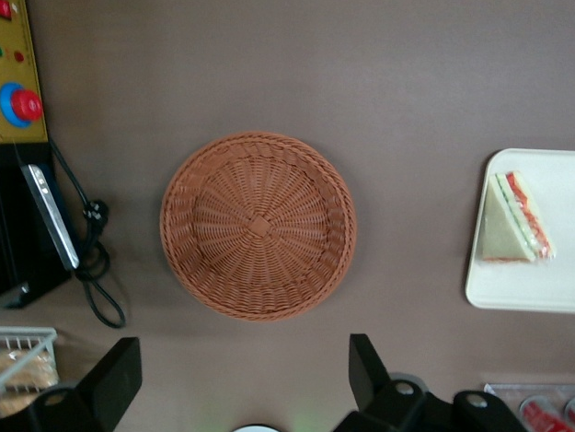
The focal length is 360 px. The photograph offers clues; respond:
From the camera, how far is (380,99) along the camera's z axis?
53.5 cm

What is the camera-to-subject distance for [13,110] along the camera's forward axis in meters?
0.479

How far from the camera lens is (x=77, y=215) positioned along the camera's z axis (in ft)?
1.943

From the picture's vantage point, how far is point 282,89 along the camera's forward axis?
21.15 inches

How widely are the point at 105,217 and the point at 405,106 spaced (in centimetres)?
50.5

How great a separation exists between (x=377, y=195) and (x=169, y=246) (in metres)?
0.333

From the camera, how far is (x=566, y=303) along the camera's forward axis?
0.595 m

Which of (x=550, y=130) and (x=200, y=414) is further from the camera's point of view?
(x=200, y=414)

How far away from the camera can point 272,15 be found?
20.29 inches

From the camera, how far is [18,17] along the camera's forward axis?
0.503 metres

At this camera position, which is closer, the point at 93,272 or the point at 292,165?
the point at 292,165

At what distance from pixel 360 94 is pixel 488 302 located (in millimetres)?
409

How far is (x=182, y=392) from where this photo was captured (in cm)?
66.6

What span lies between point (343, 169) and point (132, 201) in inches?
13.65

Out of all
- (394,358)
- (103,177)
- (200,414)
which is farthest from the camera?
(200,414)

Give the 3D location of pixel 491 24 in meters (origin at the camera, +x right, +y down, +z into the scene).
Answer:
(0.292, -0.273, 0.506)

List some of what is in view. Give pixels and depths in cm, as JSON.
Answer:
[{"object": "tray", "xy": [537, 288], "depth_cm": 59.1}]

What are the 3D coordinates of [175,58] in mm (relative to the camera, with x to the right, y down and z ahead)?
(-167, -234, 534)
